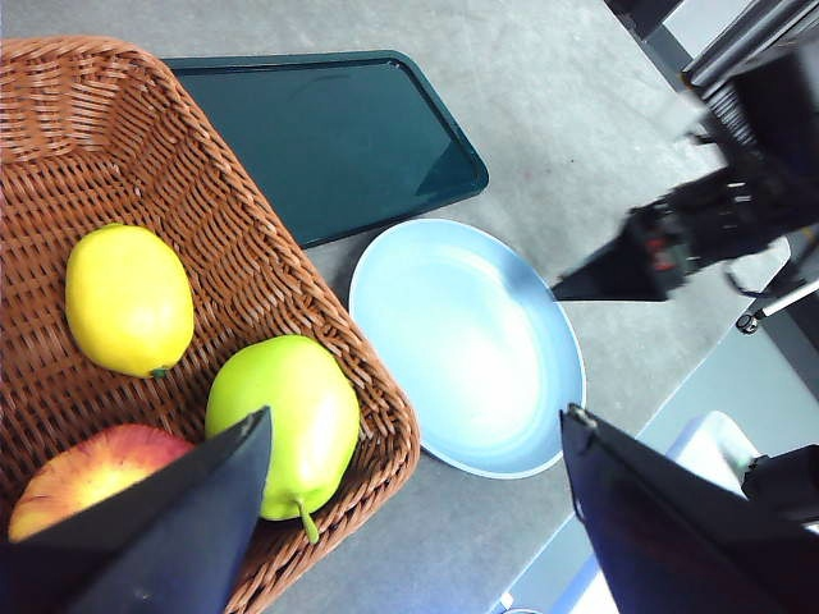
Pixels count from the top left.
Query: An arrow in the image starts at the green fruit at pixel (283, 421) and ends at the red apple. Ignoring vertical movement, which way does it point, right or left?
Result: Left.
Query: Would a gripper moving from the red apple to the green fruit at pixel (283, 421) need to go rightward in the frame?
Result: Yes.
